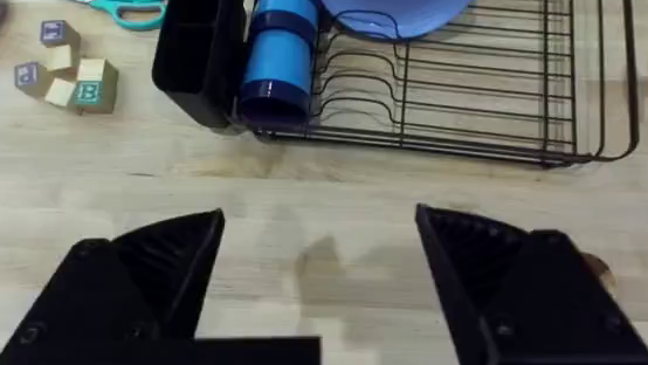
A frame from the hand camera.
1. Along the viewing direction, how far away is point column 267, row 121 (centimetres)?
Roughly 46 centimetres
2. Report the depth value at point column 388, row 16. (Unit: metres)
Roughly 0.50 metres
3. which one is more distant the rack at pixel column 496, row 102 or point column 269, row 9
The rack at pixel column 496, row 102
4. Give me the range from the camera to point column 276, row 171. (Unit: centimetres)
Roughly 50 centimetres
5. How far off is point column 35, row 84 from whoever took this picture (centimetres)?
Roughly 50 centimetres
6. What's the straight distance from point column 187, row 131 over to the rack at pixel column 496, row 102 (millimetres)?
Roughly 373 millimetres
